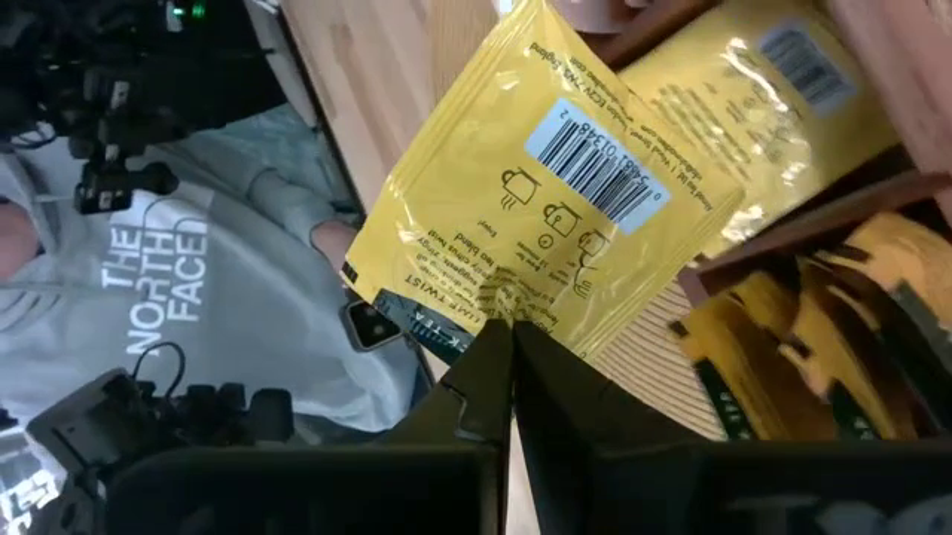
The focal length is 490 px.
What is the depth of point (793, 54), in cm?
12.7
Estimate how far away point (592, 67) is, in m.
0.102
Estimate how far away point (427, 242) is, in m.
0.113
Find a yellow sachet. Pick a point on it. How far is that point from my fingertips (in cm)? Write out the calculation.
Where the fingertips would meet: at (520, 346), depth ≈ 10.9 cm
Yellow sachet: at (554, 202), depth ≈ 10.9 cm
Ahead = object depth − fingertip depth = 10.9 − 10.9 = 0.0 cm
Right of the fingertips ≈ 0.8 cm
Down from the fingertips ≈ -3.2 cm
Distance = √(ahead² + right² + down²) = √(0.0² + 0.8² + (-3.2)²) = 3.3 cm
